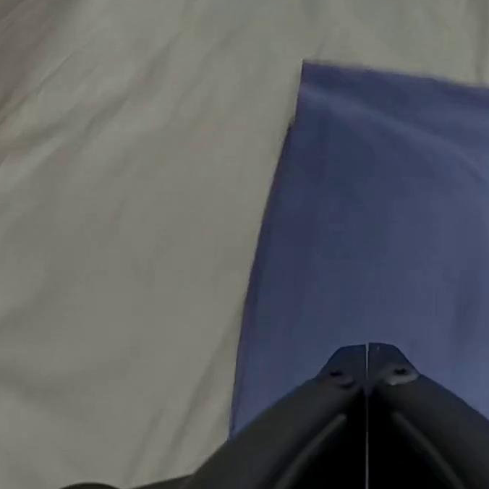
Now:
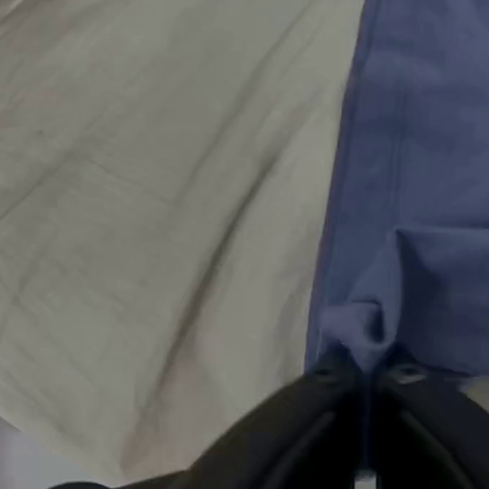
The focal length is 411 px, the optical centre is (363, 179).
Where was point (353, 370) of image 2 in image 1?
on the gripper
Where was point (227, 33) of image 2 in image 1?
[80, 440]
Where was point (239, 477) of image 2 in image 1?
on the gripper
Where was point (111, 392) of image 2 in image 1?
out of view
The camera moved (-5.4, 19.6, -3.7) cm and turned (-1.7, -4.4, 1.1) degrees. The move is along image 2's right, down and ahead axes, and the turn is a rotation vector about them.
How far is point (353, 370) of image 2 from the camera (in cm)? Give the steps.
Same point in image 1: it moves with the camera, so can't triangulate
Estimated depth ≈ 9.5 cm
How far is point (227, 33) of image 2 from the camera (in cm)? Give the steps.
Same point in image 1: (80, 440)
Lens distortion: too large to triangulate
Estimated depth ≈ 19.1 cm
